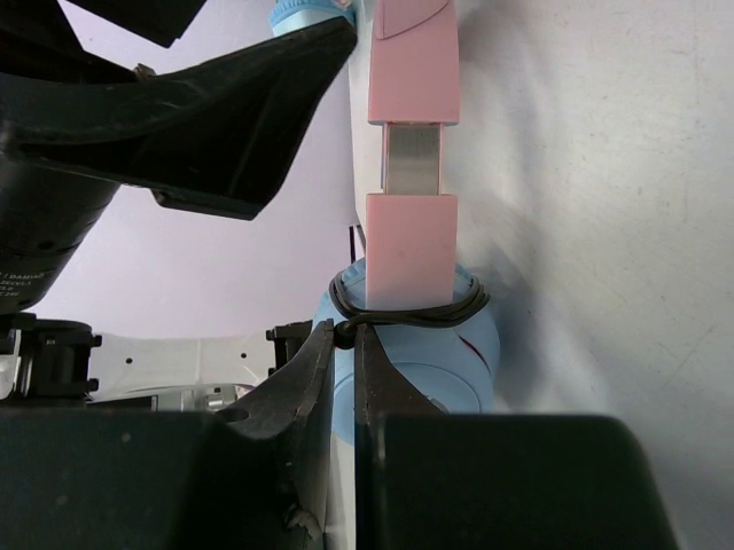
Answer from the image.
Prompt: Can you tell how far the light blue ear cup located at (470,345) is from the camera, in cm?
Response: 16.0 centimeters

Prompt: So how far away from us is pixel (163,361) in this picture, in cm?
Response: 50.1 centimeters

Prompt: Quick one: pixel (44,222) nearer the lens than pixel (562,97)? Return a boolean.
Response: false

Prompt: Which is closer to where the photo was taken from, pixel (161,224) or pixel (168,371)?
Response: pixel (168,371)

